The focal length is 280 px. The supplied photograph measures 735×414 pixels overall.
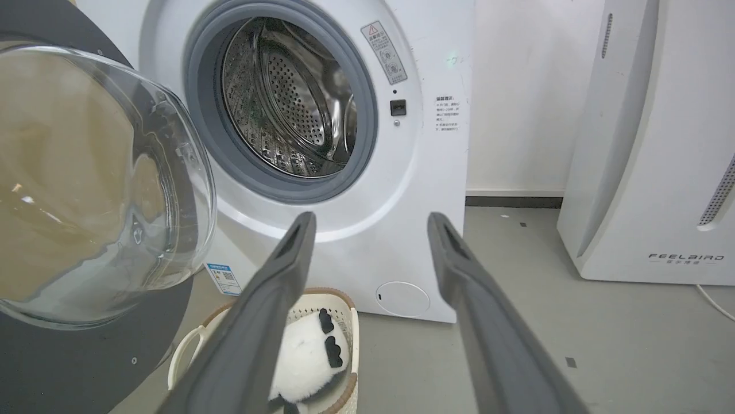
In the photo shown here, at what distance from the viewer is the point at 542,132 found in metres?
0.827

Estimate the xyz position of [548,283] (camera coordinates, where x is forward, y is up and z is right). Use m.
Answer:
(0.701, -0.199, 0.458)

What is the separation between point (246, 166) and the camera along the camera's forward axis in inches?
22.31

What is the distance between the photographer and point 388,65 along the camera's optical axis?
38.4 cm

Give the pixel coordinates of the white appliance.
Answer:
(649, 144)

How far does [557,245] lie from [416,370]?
55.7cm

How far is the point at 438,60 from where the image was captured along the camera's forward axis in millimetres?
349

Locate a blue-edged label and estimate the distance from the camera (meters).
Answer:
(221, 277), 0.721 meters

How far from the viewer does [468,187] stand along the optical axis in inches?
38.50

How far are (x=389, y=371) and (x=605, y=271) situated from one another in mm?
554

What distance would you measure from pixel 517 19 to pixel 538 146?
0.358 metres

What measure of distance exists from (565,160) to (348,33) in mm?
796

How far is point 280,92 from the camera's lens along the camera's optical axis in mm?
804

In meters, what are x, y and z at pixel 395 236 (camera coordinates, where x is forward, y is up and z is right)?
(0.513, -0.058, 0.054)

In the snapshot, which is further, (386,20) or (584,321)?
(584,321)

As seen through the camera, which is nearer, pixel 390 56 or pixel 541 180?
pixel 390 56

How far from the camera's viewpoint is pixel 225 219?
593 mm

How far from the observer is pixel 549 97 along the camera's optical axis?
2.549ft

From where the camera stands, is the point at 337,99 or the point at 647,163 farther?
the point at 337,99
